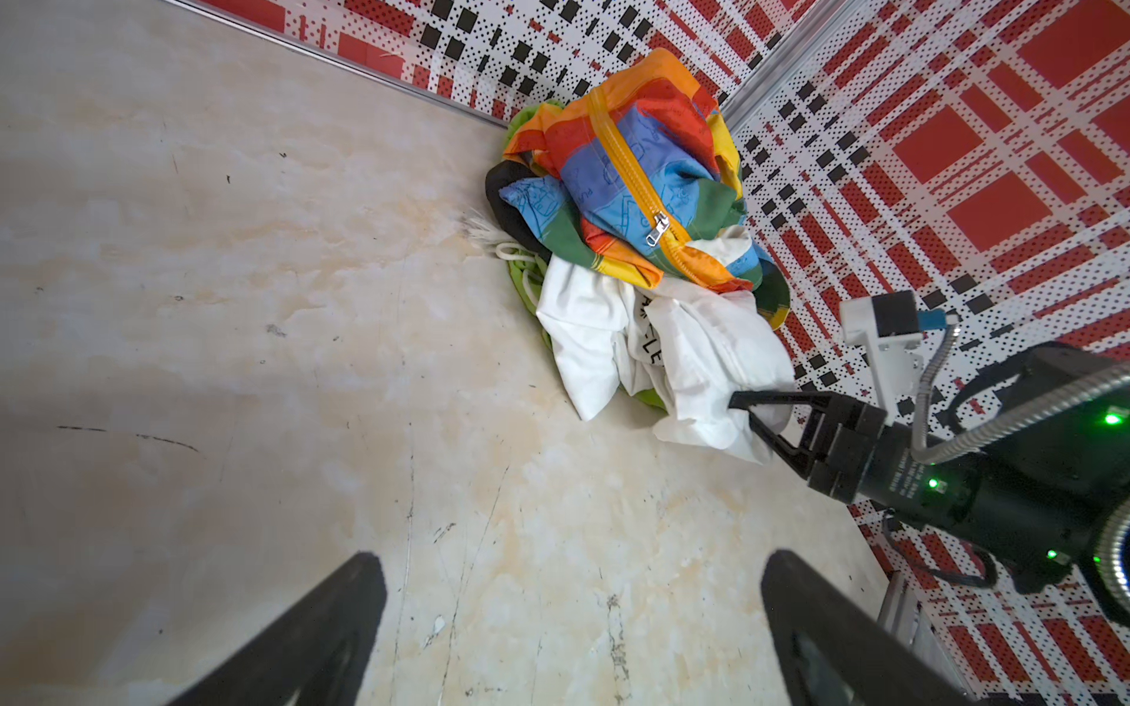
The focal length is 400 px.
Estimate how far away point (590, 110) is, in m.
0.34
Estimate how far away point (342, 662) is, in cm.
8.1
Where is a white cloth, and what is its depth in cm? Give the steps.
Pixel: (610, 325)
Opposite edges: (544, 327), (794, 387)
Span in the image = √((794 - 544)² + (387 - 327)²) = 257 px
Actual span ≈ 23.1 cm
Distance from the camera = focal length · actual span / span in the image = 400 · 23.1 / 257 = 36.0 cm
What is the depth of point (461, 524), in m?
0.25
